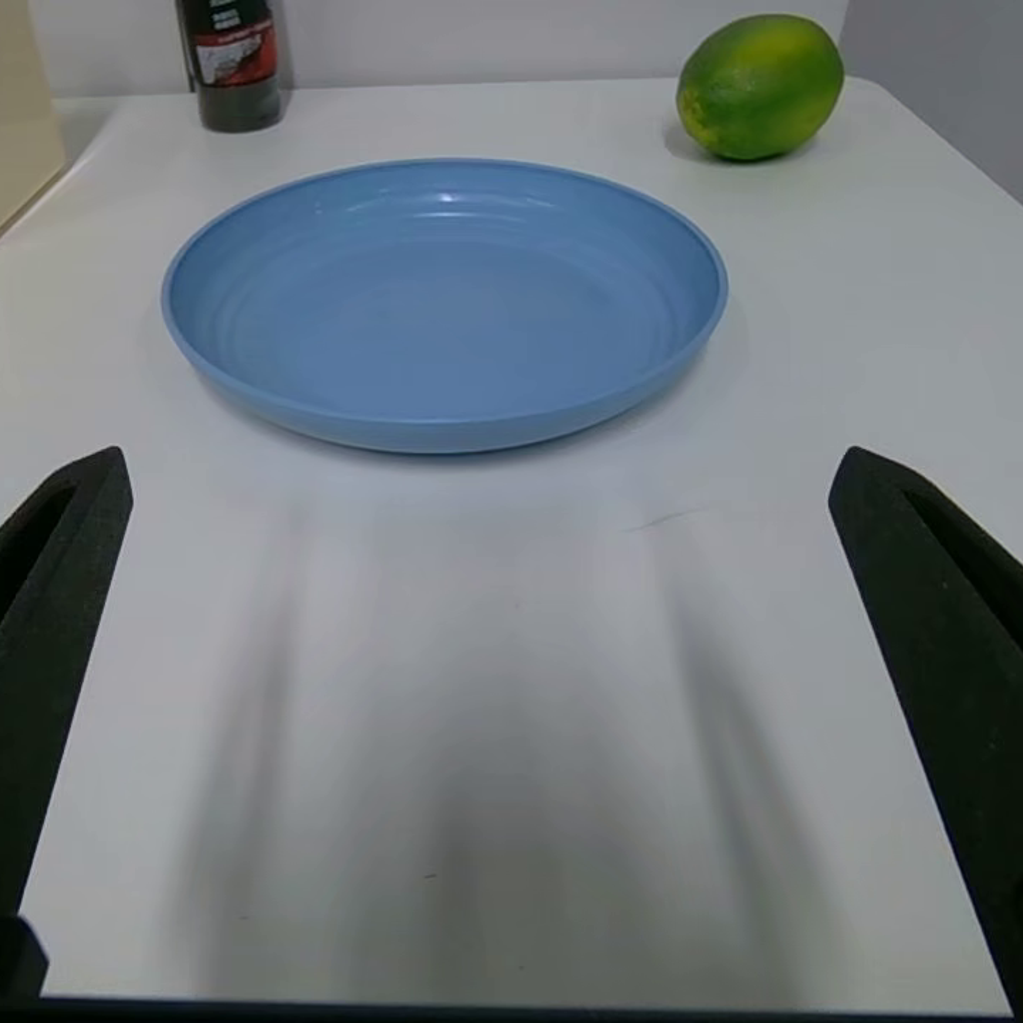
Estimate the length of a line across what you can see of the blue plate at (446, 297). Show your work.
Actual size ≈ 19.6 cm
Edge pixels: (161, 306), (725, 306)
Apparent size = 725 − 161 = 564 px
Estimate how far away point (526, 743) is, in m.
0.211
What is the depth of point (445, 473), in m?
0.287
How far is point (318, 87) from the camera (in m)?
0.610
